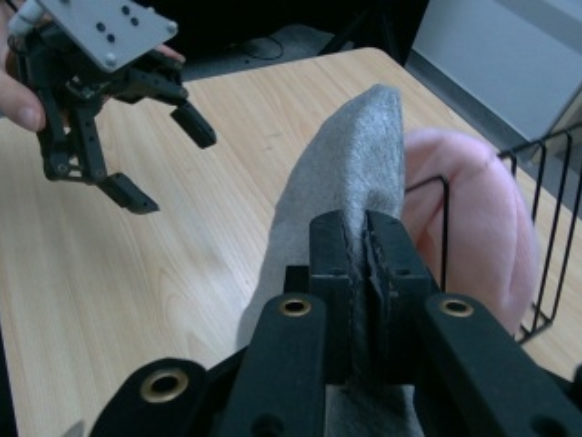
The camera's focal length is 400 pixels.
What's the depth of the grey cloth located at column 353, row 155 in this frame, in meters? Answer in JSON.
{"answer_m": 0.12}

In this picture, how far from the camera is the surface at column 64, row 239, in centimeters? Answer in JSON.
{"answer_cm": 39}

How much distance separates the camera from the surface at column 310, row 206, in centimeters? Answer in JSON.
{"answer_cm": 12}

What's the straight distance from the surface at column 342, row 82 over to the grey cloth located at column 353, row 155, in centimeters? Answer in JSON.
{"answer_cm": 53}

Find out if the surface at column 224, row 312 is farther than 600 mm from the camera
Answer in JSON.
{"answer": false}

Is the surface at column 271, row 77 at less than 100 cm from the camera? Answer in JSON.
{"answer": true}

